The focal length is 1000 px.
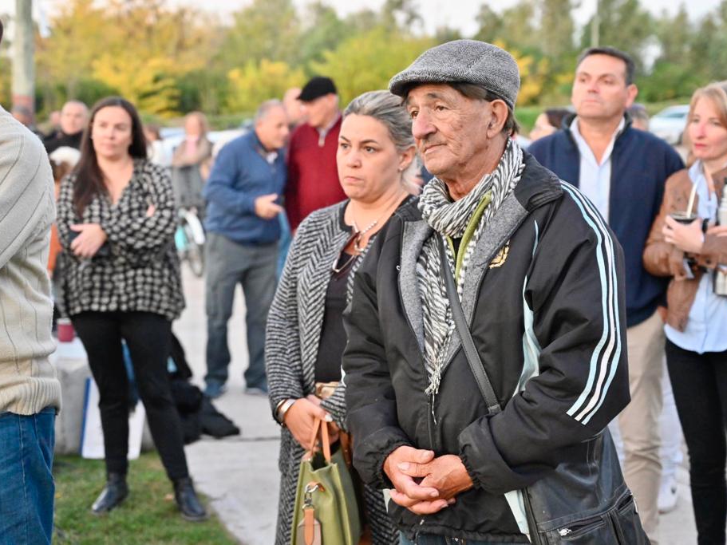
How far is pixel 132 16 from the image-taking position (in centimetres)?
4434

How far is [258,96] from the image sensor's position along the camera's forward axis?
4360 centimetres

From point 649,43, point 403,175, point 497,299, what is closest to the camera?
point 497,299

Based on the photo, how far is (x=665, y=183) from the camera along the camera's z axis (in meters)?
4.59

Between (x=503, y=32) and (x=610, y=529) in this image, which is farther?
(x=503, y=32)

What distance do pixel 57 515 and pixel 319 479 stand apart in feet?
8.39

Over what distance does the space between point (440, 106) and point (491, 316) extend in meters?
0.57

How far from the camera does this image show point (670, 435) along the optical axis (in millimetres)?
5306

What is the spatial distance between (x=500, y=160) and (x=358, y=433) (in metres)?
0.82

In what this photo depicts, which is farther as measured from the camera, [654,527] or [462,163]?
[654,527]

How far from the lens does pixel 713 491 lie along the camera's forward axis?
413cm

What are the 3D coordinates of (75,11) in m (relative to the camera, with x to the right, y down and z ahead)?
(-11.49, -10.41, 39.64)

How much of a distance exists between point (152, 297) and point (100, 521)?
1.19 metres

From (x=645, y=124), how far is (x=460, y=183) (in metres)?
5.24

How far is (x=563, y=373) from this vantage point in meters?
2.31

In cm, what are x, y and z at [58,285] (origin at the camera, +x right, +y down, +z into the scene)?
(-225, 9, 732)

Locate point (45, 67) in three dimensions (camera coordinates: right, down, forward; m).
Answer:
(-12.82, -8.26, 40.00)

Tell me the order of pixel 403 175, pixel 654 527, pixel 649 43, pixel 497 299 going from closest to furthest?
pixel 497 299, pixel 403 175, pixel 654 527, pixel 649 43

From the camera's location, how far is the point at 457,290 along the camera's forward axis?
247cm

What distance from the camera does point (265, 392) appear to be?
7.71 meters

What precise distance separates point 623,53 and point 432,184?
2479mm

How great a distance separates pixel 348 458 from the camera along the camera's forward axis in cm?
325

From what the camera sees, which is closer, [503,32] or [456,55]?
[456,55]
